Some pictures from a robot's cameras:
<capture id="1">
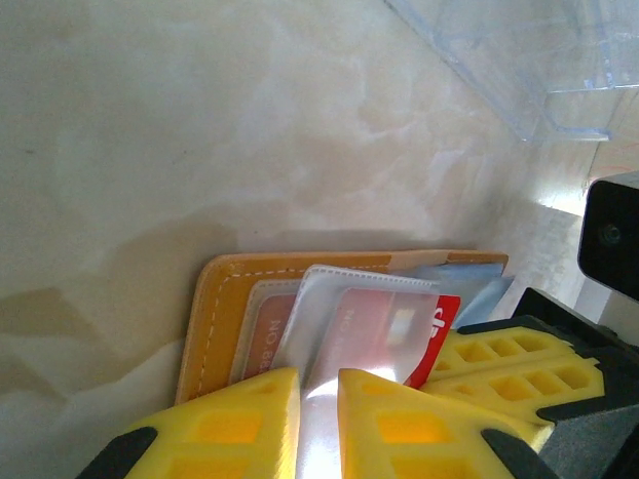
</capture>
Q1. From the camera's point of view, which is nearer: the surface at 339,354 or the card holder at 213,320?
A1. The card holder at 213,320

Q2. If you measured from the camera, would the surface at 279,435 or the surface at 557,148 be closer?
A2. The surface at 279,435

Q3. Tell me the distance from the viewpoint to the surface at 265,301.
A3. 3.1 inches

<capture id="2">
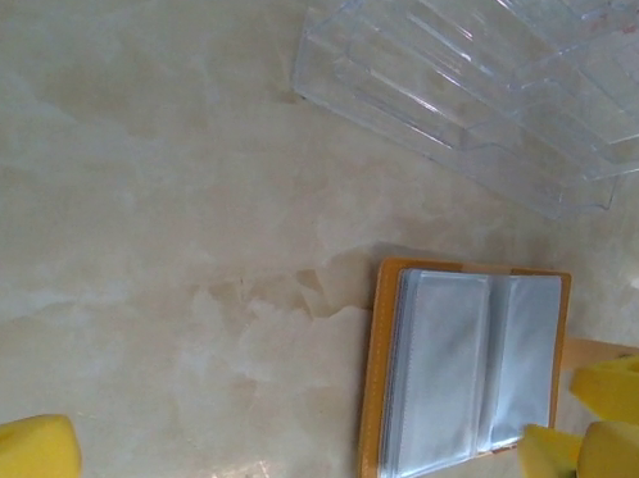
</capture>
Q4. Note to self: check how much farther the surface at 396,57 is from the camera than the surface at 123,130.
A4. 2.6 inches

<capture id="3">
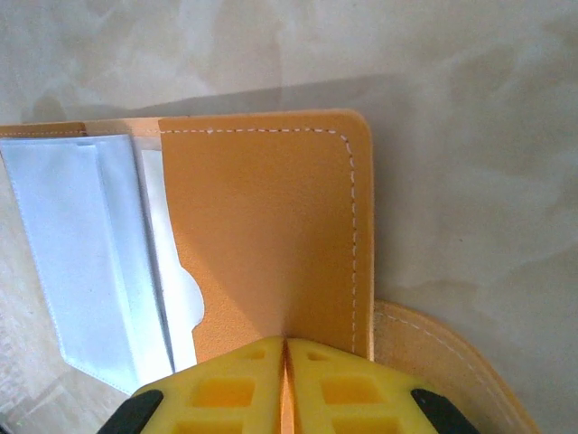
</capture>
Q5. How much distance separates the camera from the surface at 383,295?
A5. 3.1 inches

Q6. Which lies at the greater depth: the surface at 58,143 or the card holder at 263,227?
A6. The surface at 58,143

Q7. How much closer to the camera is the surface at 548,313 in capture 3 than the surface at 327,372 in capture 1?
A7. 1.5 inches

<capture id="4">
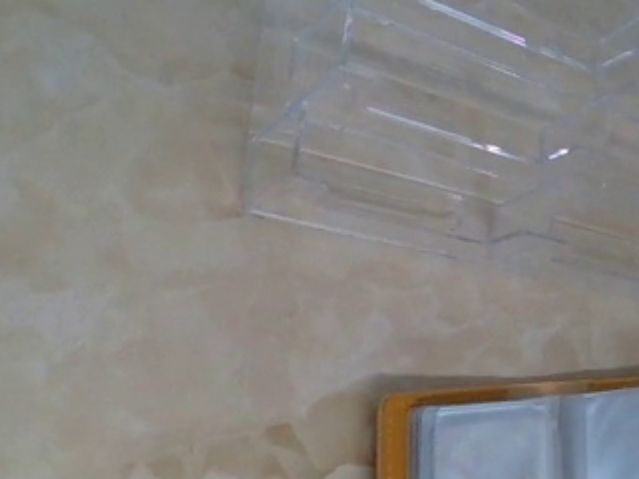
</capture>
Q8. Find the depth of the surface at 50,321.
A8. 8.2 inches

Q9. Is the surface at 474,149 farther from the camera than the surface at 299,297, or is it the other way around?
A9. The surface at 474,149

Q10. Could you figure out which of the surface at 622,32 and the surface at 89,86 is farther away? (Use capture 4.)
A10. The surface at 622,32

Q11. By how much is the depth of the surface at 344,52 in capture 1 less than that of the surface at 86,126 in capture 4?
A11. 5.4 inches

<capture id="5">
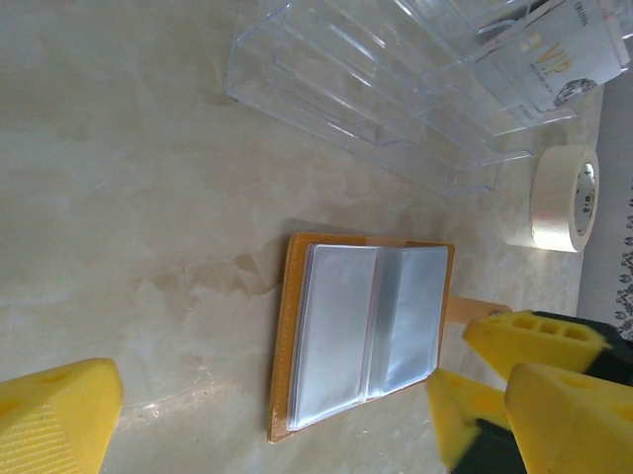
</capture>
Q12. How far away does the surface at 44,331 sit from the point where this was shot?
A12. 4.9 inches

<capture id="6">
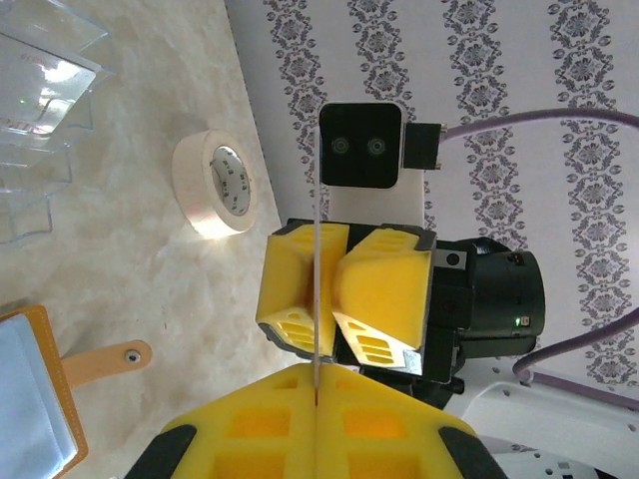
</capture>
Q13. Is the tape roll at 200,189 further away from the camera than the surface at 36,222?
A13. Yes

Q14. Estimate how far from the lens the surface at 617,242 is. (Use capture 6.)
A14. 23.2 inches

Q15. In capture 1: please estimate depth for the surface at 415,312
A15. 4.4 inches

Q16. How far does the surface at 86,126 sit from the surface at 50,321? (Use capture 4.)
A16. 2.1 inches

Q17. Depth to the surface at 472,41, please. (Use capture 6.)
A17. 22.5 inches

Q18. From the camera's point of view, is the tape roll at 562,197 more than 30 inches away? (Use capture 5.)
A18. No

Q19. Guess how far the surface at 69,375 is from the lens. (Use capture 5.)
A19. 3.2 inches

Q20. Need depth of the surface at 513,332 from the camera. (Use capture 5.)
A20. 8.1 inches

